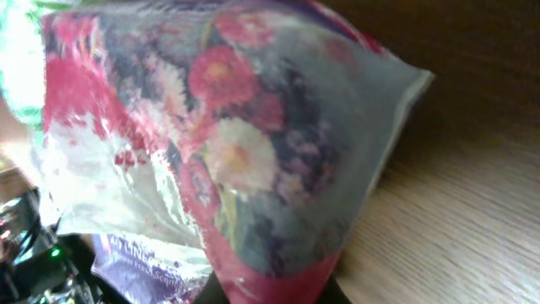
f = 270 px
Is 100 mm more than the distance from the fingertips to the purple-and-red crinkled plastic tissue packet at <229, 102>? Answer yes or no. yes
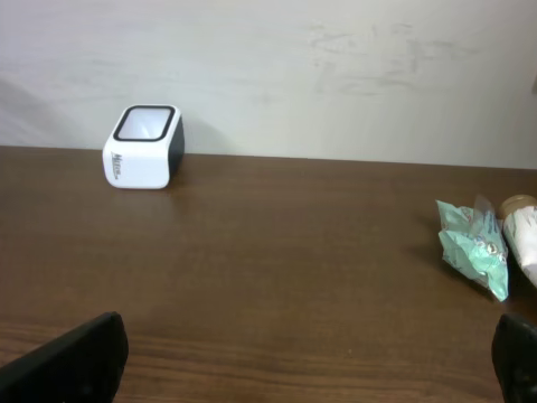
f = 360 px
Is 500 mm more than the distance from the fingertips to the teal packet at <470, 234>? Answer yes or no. yes
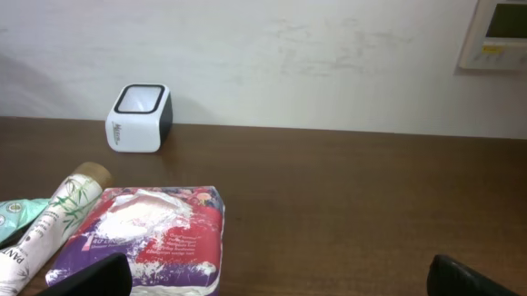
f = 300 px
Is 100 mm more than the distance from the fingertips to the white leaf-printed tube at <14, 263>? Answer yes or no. no
